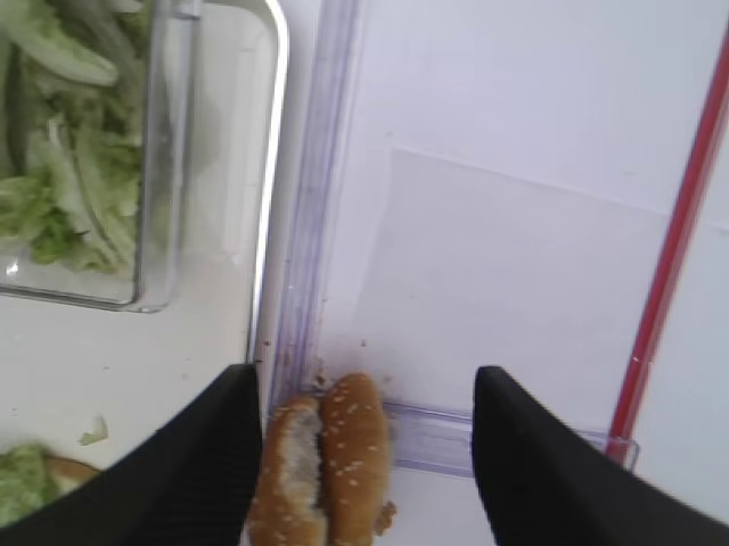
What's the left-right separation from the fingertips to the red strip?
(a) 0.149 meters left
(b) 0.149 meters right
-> (b) 0.149 meters right
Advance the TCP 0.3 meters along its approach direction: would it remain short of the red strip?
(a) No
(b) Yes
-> (a) No
